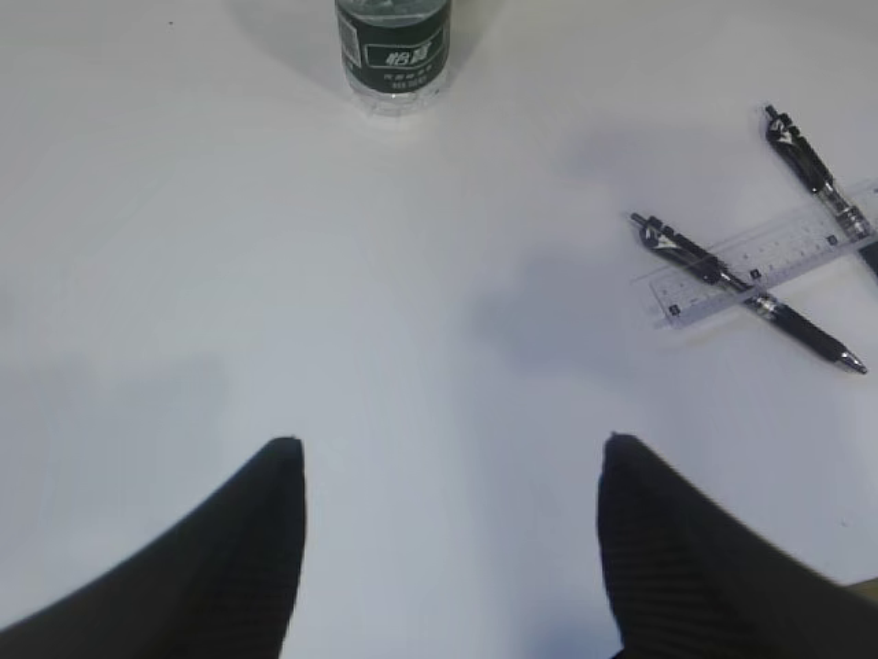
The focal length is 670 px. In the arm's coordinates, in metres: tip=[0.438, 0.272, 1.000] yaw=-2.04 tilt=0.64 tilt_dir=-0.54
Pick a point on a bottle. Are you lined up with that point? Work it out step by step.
Bottle: at (394, 40)
Going straight down, the gripper lands at: (419, 492)
Error right in the image ≈ -0.017 m
Error up in the image ≈ 0.209 m
Image right, in the arm's axes = (cos(yaw), sin(yaw)) = (cos(-2.04), sin(-2.04)) = (-0.452, -0.892)
Image up, in the arm's axes = (-sin(yaw), cos(yaw)) = (0.892, -0.452)
Move = error right × image right + error up × image up = -0.017 × (-0.452, -0.892) + 0.209 × (0.892, -0.452) = (0.194, -0.079) m
Target = tip + move = (0.438, 0.272) + (0.194, -0.079) = (0.632, 0.193) m
Distance to move = √(0.194² + (-0.079)²) = 0.209 m
Lined up (within 0.02 m)? 0.209 ≥ 0.02, so no
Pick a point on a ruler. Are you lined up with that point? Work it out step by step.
Ruler: at (797, 243)
Going straight down, the gripper lands at: (419, 492)
Error right in the image ≈ 0.213 m
Error up in the image ≈ 0.138 m
Image right, in the arm's axes = (cos(yaw), sin(yaw)) = (cos(-2.04), sin(-2.04)) = (-0.452, -0.892)
Image up, in the arm's axes = (-sin(yaw), cos(yaw)) = (0.892, -0.452)
Move = error right × image right + error up × image up = 0.213 × (-0.452, -0.892) + 0.138 × (0.892, -0.452) = (0.027, -0.252) m
Target = tip + move = (0.438, 0.272) + (0.027, -0.252) = (0.465, 0.020) m
Distance to move = √(0.027² + (-0.252)²) = 0.253 m
Lined up (within 0.02 m)? 0.253 ≥ 0.02, so no
